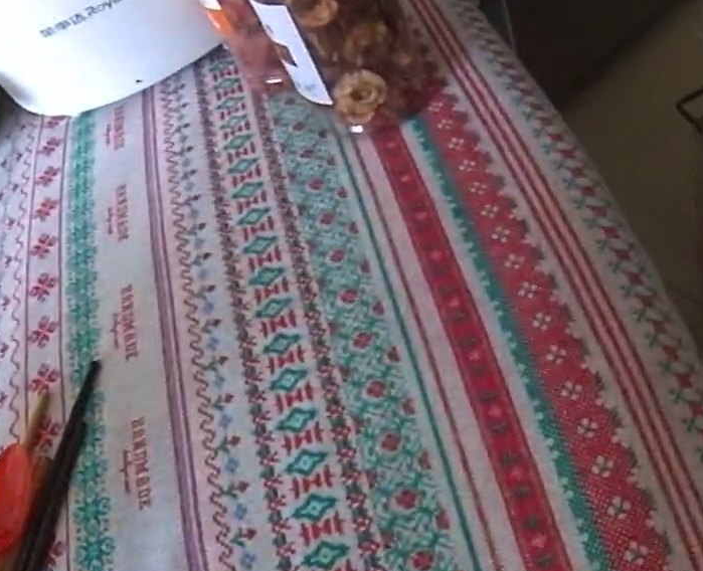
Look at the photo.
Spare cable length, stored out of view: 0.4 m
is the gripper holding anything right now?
I can't see a gripper clearly in this shot, so I can't tell whether it's holding anything.
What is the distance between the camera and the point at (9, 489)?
Around 28.4 centimeters
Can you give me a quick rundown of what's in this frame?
A table covered with a patterned cloth in red, green and white bands, some with the word HANDMADE printed on them. A white object with dark lettering and a clear container of dried flower-like pieces sit at the top. At the lower left there's a dark thin stick-like item next to something red-orange.
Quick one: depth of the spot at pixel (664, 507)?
Around 20.7 centimeters
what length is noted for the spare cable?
The spare cable is noted as 0.4 m long.
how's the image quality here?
It's a bit soft and low-res, with dim lighting toward the right side.
